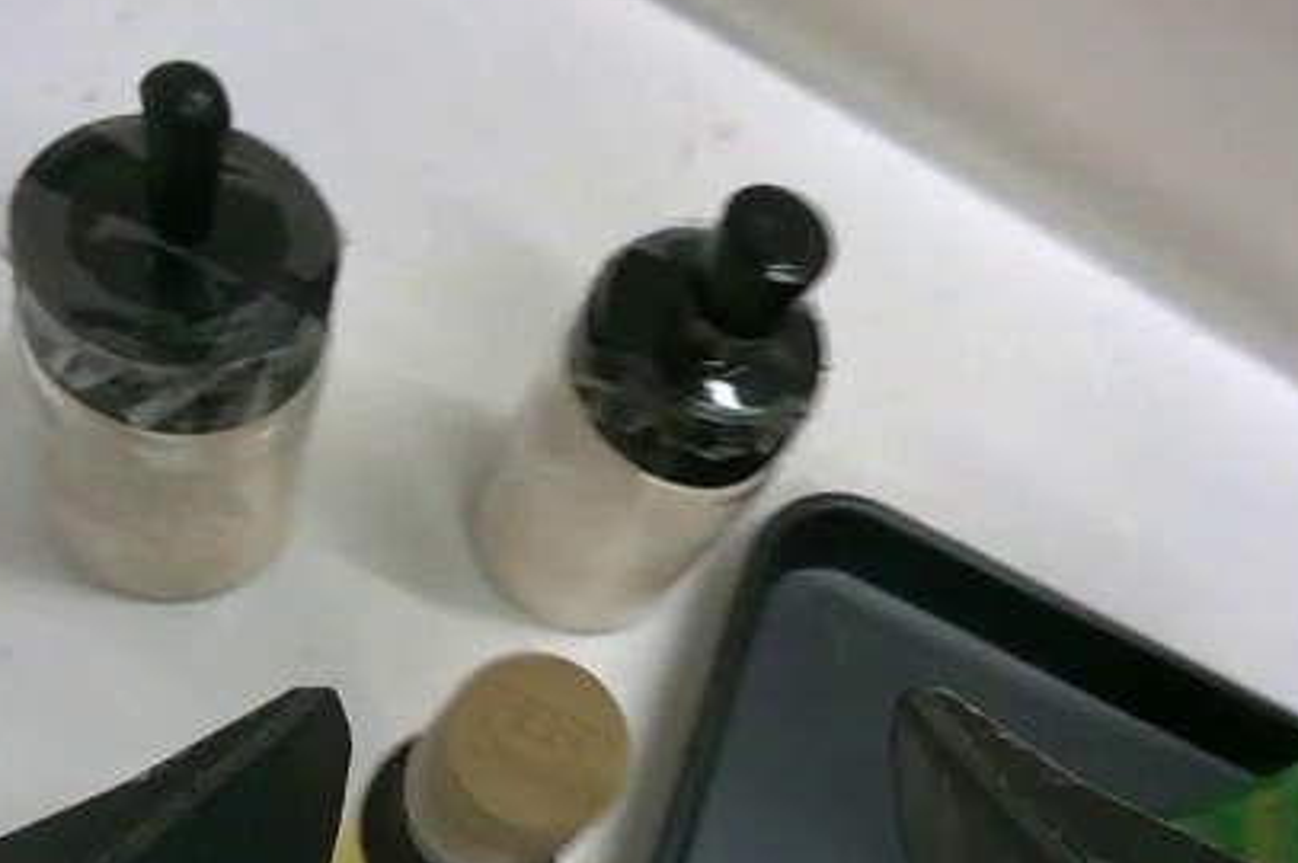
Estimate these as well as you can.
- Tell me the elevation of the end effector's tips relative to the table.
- About 182 mm
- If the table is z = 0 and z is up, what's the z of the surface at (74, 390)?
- About 90 mm
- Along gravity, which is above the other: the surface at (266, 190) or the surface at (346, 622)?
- The surface at (266, 190)
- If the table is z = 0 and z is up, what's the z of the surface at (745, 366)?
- About 115 mm
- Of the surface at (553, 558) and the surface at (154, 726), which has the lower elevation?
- The surface at (154, 726)
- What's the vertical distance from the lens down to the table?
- About 317 mm
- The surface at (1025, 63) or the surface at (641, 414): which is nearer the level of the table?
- The surface at (1025, 63)
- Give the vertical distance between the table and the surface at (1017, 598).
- About 22 mm
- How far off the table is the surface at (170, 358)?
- About 105 mm
